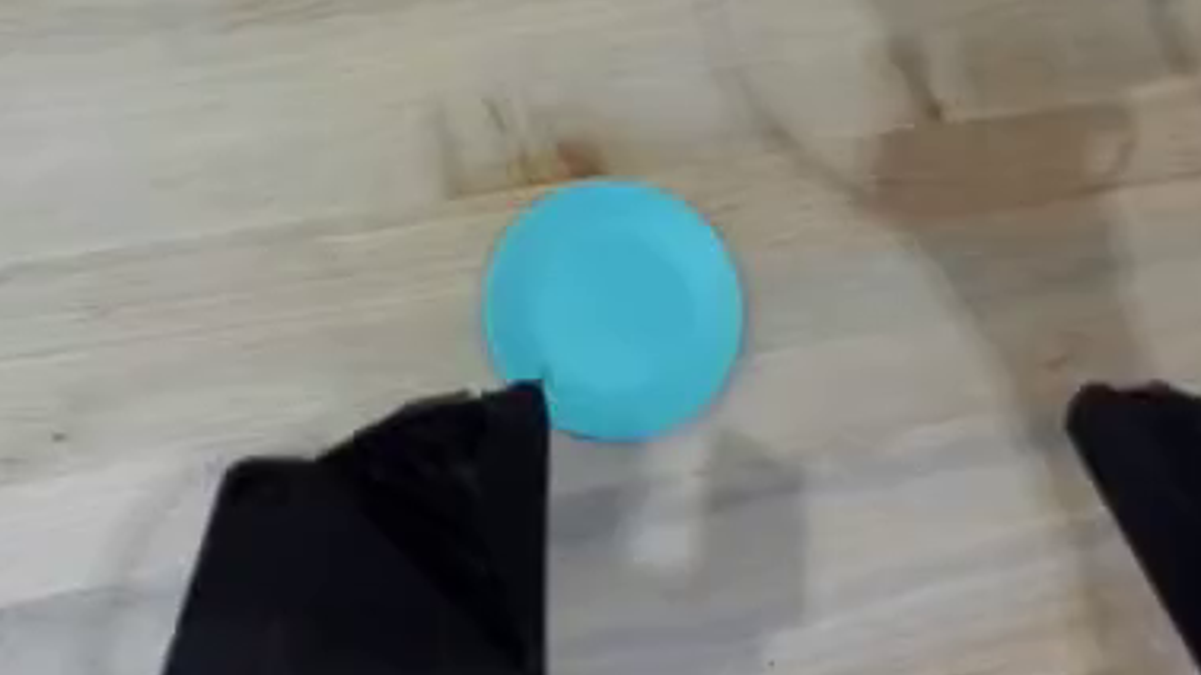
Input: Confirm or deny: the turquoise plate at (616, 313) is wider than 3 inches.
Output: Yep.
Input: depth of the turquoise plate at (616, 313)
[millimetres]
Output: Approximately 512 millimetres.
